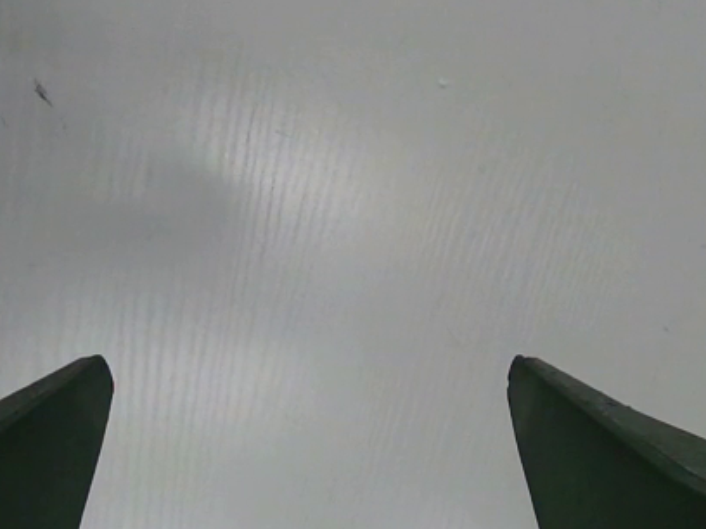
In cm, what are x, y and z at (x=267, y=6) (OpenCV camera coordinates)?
(-2.7, -8.0, 21.4)

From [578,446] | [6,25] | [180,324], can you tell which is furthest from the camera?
[180,324]

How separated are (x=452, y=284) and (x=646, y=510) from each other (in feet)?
0.60

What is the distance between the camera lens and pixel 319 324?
0.25 m

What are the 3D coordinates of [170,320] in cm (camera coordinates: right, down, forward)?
(-6.2, 1.9, 22.7)

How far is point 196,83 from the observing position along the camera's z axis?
0.692 feet

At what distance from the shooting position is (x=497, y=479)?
0.31 metres

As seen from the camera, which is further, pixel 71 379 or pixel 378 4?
pixel 378 4

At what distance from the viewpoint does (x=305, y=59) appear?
22.4cm

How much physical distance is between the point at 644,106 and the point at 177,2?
19.1 centimetres

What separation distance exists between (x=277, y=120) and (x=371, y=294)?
2.91 inches

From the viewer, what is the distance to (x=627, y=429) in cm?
10.3

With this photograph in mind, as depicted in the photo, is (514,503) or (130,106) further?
(514,503)

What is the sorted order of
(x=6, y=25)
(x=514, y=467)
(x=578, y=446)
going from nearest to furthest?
(x=578, y=446), (x=6, y=25), (x=514, y=467)

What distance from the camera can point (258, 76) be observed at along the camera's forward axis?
219mm

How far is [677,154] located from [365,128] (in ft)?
0.49

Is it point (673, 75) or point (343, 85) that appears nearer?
point (343, 85)

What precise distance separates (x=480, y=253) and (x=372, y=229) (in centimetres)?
4.9

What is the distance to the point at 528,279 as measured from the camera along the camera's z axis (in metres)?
0.29

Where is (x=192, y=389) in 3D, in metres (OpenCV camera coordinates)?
(-0.057, 0.044, 0.238)

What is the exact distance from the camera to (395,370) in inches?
10.71

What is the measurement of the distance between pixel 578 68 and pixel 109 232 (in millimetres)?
184

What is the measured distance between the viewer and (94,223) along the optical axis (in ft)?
0.69
